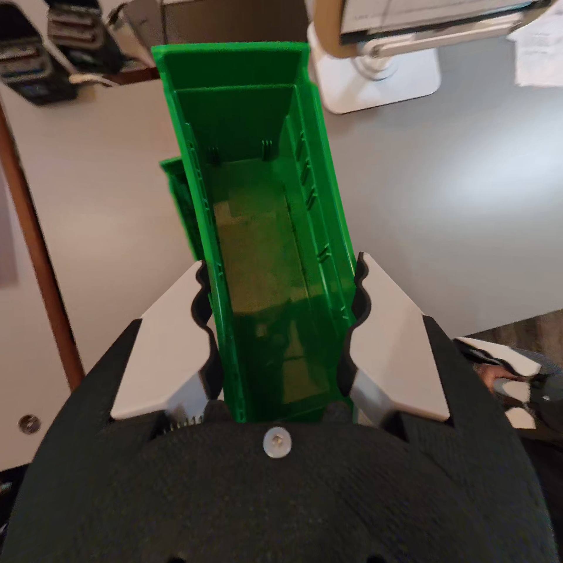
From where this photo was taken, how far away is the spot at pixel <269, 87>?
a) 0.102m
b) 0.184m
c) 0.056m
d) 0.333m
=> b) 0.184m
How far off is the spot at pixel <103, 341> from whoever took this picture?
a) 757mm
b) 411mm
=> b) 411mm
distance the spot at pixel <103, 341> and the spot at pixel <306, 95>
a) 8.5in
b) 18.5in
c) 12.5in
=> b) 18.5in
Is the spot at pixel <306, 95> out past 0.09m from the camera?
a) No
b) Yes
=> b) Yes
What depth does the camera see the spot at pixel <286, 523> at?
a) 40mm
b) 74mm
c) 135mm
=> a) 40mm
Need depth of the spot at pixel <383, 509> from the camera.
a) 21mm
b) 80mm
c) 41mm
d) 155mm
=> c) 41mm
